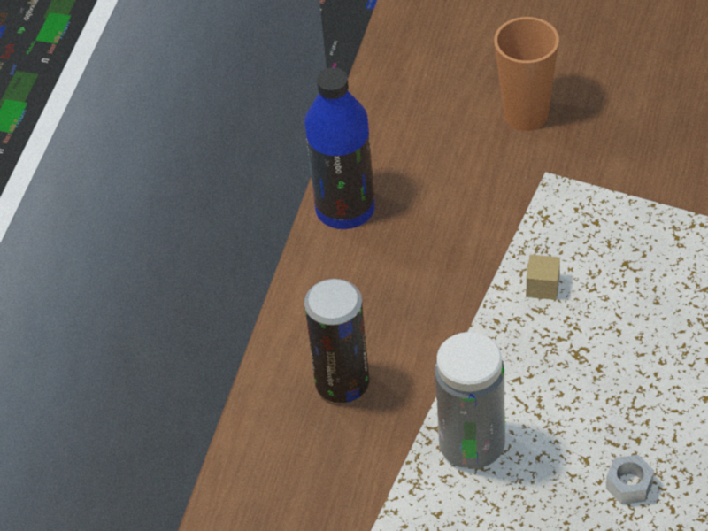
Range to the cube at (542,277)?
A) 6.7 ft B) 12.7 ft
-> A
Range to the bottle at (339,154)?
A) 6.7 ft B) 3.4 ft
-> A
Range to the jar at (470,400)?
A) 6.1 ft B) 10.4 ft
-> A
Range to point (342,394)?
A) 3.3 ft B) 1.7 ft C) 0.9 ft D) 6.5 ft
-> D
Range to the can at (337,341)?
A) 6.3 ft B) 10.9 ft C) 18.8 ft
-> A
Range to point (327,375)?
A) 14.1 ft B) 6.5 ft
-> B
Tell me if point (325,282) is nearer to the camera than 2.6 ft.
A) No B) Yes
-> A
